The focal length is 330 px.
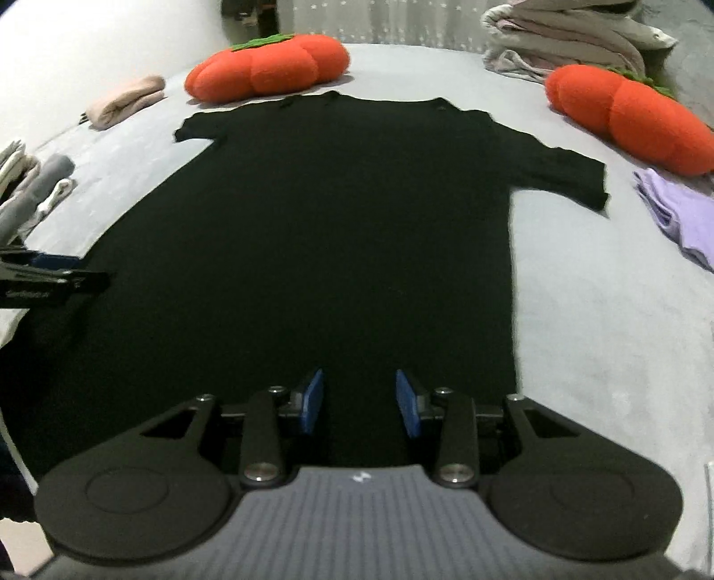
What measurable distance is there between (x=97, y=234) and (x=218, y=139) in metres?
0.21

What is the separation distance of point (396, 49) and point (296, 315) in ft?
4.26

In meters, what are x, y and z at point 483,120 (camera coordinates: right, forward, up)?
(0.169, 0.382, 0.239)

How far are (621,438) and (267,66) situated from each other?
0.69 metres

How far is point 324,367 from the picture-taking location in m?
0.16

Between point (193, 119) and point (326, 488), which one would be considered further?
point (193, 119)

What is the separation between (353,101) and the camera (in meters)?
0.46

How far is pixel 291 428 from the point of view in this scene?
9.6 cm

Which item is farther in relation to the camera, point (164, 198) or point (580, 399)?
point (164, 198)

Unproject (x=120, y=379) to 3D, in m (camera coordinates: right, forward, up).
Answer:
(-0.141, 0.154, -0.049)

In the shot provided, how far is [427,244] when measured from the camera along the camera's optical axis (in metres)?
0.22

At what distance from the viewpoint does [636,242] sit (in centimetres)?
22.8

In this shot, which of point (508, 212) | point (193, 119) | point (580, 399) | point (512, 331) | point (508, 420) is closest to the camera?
point (508, 420)

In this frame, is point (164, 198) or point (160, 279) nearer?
point (160, 279)

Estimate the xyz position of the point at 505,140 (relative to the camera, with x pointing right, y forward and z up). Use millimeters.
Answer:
(179, 346, 192)

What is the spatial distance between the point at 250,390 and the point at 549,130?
523mm

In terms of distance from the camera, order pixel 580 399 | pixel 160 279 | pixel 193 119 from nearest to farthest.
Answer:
pixel 580 399 → pixel 160 279 → pixel 193 119

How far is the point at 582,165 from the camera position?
30.8 centimetres

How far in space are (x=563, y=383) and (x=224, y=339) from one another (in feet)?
0.62

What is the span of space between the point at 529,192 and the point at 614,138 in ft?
1.04

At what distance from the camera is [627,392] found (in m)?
0.14

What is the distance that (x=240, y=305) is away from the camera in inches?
7.51

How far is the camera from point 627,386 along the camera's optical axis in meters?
0.14
